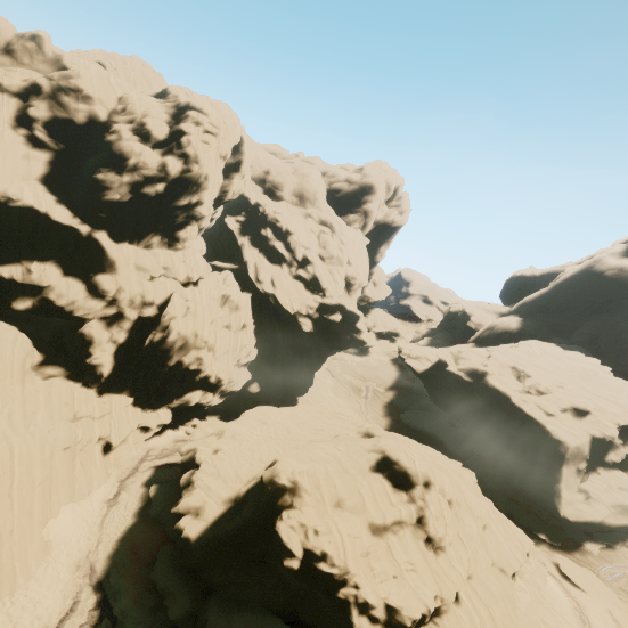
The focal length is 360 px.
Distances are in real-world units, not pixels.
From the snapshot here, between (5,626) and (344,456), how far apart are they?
2126 cm

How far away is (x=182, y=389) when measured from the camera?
4255 cm

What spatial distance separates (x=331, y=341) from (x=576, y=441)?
112ft

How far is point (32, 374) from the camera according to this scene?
33.1 m

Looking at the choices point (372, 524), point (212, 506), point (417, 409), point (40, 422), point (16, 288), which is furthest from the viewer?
point (417, 409)

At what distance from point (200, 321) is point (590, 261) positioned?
79899mm

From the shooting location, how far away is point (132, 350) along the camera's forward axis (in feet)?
122

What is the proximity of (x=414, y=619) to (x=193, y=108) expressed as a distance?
1940 inches

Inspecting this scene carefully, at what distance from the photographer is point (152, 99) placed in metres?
43.1

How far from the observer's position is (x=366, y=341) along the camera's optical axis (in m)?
58.2

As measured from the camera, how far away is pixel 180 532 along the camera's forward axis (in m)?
23.7

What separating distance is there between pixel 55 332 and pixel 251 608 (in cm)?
3137

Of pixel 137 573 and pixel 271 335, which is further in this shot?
pixel 271 335

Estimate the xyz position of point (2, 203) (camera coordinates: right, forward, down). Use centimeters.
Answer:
(-2824, 3408, -998)

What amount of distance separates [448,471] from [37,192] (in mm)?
45171

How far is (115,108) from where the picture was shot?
1612 inches

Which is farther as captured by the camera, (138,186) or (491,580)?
(138,186)

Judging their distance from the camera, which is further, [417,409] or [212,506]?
[417,409]

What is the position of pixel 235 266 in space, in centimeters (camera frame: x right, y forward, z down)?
(-1234, 5812, -745)

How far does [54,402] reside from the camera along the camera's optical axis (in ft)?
107

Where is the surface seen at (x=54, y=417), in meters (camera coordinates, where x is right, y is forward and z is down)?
(-22.60, 31.87, 9.08)

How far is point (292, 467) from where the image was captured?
829 inches

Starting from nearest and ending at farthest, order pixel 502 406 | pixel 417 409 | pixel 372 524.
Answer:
pixel 372 524 < pixel 502 406 < pixel 417 409
